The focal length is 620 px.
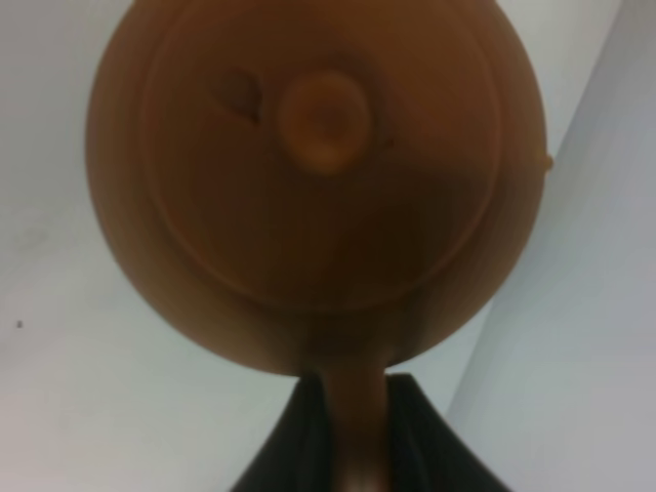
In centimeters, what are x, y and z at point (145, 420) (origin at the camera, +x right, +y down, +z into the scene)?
(-8.3, 7.9, 28.7)

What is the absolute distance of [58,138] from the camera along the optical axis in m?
0.18

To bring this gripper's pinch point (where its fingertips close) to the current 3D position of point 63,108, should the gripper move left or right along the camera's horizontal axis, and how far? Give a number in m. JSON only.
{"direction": "left", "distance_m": 0.077}

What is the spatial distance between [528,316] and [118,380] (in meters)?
0.37

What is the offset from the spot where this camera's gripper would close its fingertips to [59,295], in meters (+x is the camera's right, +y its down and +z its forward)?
(-0.094, -0.015, 0.090)

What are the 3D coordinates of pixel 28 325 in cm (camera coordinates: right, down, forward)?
(-10.0, 2.5, 20.8)

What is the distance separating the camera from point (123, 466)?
0.973ft

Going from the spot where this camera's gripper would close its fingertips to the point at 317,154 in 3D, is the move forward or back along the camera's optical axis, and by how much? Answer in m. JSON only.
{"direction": "forward", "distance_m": 0.035}

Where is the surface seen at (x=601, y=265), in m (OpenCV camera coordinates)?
(0.209, 0.012, 0.474)

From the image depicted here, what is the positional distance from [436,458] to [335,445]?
0.02m

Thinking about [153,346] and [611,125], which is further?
[611,125]

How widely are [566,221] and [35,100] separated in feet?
1.37

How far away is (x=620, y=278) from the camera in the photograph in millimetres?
466

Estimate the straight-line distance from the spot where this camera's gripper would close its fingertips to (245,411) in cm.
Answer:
24.1

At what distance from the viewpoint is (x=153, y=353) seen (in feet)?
0.86

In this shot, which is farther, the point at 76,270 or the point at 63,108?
the point at 76,270

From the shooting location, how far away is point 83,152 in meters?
0.18

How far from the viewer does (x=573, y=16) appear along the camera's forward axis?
0.36m

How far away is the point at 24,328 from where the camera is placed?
20.8 centimetres

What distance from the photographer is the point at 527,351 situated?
0.54 meters

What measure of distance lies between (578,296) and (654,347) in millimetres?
64

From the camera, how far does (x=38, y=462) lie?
0.25 meters

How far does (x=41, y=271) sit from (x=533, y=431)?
46.7cm

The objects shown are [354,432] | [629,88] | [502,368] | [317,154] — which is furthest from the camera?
[502,368]

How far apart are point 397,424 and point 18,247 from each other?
0.465 ft

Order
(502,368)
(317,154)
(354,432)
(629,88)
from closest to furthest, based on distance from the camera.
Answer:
(354,432) → (317,154) → (629,88) → (502,368)

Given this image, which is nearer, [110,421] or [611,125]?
[110,421]
